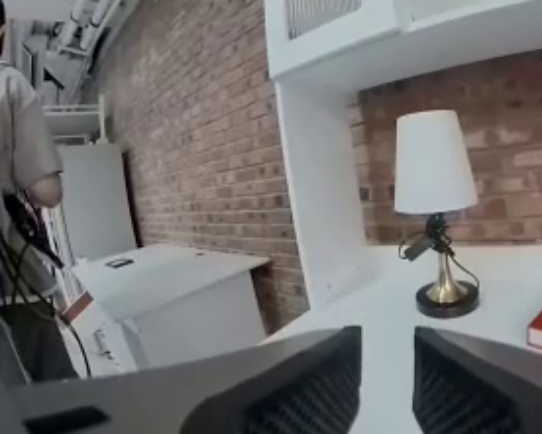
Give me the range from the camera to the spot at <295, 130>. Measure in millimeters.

637

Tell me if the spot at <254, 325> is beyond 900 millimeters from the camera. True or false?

true

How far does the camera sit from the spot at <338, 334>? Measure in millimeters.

103

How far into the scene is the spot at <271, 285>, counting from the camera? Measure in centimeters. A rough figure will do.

132

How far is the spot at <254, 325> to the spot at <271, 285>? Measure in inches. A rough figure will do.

7

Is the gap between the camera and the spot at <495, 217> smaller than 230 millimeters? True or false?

false

